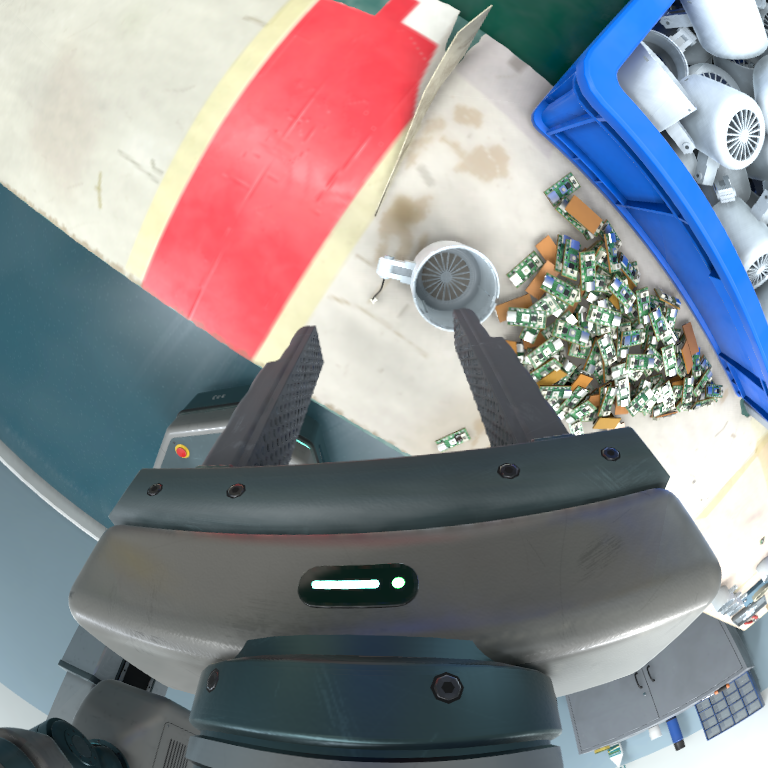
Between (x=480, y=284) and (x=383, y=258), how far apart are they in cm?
7.5

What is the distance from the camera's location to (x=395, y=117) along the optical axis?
209mm

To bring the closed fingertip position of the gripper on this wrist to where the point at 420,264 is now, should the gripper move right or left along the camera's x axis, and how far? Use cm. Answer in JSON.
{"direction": "right", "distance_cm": 2.0}

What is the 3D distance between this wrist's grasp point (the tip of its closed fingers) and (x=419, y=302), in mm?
49

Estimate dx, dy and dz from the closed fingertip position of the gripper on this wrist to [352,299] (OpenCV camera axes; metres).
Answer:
(-0.025, -0.036, 0.062)

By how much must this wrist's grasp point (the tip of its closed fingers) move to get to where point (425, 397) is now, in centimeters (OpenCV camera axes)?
(3.3, 3.8, 9.7)

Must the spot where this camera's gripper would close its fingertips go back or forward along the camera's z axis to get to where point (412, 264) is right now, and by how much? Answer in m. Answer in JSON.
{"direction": "forward", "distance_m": 0.020}

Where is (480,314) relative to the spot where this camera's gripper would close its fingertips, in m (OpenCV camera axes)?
(0.061, -0.018, 0.024)

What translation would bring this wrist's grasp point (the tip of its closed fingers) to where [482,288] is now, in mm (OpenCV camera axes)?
(67, -40, 40)

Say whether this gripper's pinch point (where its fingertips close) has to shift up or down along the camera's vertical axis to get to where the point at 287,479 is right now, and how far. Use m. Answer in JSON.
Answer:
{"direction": "down", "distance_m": 0.047}

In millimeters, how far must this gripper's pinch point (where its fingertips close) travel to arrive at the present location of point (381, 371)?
89

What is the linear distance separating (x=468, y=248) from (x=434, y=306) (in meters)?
0.07

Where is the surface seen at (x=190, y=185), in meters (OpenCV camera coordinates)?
(-0.146, -0.150, 0.227)

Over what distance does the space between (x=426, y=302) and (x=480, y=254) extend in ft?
0.22

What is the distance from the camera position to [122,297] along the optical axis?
100.7 cm

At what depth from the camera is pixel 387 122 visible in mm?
211

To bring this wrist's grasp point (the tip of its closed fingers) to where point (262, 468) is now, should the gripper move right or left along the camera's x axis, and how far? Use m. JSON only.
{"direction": "left", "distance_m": 0.030}

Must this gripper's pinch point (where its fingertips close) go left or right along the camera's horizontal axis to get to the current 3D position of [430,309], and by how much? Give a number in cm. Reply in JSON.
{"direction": "right", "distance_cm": 3.1}

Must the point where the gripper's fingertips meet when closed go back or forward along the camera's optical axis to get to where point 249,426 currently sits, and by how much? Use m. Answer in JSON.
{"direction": "back", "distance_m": 0.089}

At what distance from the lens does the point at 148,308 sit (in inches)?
40.40
